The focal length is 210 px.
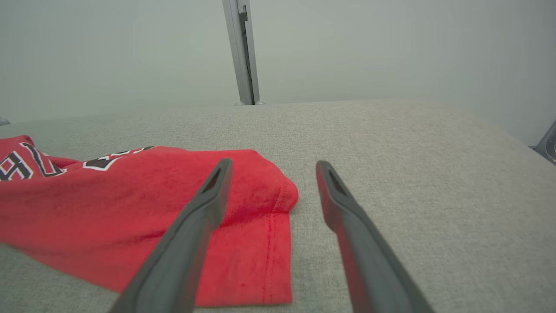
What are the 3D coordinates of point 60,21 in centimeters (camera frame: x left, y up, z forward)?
(60.9, 37.2, 55.5)

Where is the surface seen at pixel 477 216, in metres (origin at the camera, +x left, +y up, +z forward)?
(-0.169, -0.053, 0.172)

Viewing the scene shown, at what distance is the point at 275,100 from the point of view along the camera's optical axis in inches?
26.21

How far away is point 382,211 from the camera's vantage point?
0.592 ft

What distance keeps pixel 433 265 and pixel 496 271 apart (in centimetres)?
4.2

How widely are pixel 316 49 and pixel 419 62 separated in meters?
0.289

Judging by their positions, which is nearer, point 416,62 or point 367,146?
point 367,146

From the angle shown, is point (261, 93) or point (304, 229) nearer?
point (304, 229)

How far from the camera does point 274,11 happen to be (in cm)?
52.6

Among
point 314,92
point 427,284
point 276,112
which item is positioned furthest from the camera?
point 314,92

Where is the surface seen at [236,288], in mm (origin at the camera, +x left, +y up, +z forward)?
(26, -87, 135)

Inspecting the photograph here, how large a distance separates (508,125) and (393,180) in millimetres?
800

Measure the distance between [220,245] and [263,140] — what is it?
0.146 meters

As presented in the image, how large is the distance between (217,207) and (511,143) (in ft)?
1.177

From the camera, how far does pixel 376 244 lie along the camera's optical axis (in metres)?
0.066

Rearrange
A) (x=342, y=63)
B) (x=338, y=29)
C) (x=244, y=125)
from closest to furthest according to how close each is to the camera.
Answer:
(x=244, y=125) → (x=338, y=29) → (x=342, y=63)

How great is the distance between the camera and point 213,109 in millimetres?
385

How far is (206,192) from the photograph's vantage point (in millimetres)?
84

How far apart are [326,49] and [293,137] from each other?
0.410 metres

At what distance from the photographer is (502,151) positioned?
23.9 centimetres

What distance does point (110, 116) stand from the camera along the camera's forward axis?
15.38 inches

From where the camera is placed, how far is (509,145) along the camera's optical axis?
0.247m

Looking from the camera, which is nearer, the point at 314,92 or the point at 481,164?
the point at 481,164
